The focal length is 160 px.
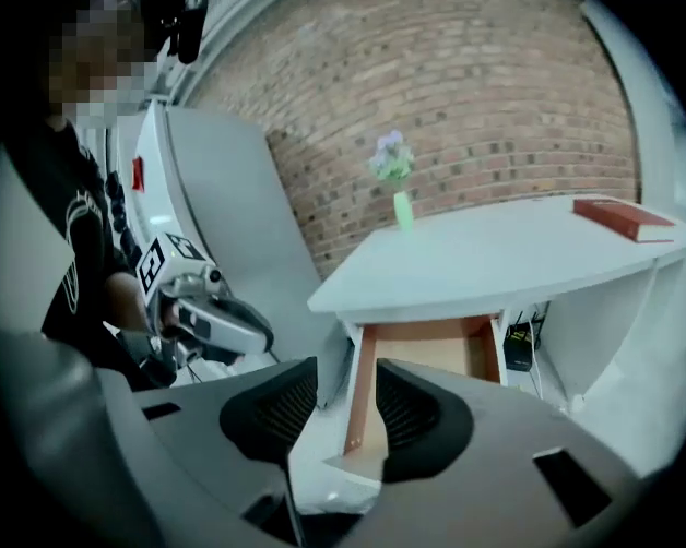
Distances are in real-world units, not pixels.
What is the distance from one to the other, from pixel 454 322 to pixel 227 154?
963mm

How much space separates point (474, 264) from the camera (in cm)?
25.0

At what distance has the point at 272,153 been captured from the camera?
806 mm

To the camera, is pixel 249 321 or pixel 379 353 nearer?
pixel 249 321

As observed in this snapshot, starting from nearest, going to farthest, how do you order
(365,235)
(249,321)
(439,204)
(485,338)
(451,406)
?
(451,406) < (249,321) < (485,338) < (439,204) < (365,235)

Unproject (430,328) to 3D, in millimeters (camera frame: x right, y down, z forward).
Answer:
(206, 126, 348)

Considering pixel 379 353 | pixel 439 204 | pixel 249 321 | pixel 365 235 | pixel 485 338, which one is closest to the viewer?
pixel 249 321

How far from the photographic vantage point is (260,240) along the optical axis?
2.147ft

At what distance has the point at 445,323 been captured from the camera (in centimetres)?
32.4

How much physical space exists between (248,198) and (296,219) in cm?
37.3

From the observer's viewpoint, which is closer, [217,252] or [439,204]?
[217,252]

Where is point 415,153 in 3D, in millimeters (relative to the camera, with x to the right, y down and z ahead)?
(320, -536, 600)

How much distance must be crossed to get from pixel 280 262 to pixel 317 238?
316 millimetres

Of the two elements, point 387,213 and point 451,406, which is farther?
point 387,213

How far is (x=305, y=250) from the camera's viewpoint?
92.1 cm

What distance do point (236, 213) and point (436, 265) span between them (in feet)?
2.26

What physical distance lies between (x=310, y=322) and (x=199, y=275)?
73.9 centimetres

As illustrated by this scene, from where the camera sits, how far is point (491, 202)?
56.7 centimetres

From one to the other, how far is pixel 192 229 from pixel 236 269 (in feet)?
0.66

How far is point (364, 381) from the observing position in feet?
1.15

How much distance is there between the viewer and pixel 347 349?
1.18 metres

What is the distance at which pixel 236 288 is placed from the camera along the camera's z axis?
53.3 centimetres

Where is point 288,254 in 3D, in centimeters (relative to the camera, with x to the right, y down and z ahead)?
(-27.0, -9.6, 79.8)
